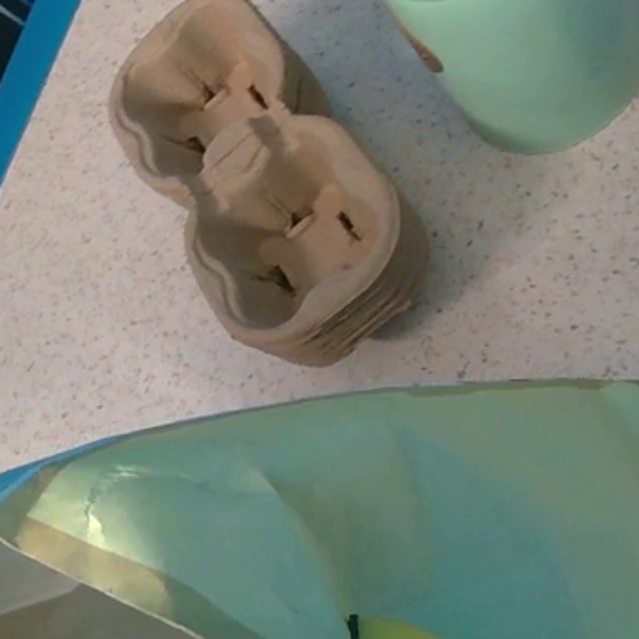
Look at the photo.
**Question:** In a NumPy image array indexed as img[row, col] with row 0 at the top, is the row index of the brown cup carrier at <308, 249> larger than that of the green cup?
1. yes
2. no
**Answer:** 1.

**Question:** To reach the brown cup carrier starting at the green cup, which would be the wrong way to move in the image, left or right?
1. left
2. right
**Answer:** 2.

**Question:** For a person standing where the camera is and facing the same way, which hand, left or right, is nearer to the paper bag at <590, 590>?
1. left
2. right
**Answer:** 2.

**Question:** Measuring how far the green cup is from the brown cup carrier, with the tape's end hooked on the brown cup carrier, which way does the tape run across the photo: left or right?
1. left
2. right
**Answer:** 2.

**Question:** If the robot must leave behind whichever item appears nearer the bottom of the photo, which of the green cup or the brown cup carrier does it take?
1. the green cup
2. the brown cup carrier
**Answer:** 1.

